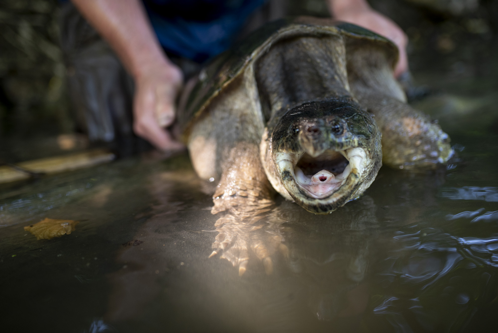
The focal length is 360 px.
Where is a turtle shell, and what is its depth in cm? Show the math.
Location: (258, 48)
Endpoints: (180, 98), (368, 30)
Apparent span = √((368 − 180)² + (98 − 30)²) = 200 px
Real span ≈ 29.0 cm
Depth = focal length × real span ÷ apparent span = 360 × 29.0 ÷ 200 = 52.2 cm
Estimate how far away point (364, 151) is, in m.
0.36
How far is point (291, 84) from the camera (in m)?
0.47
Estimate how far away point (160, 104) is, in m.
0.65
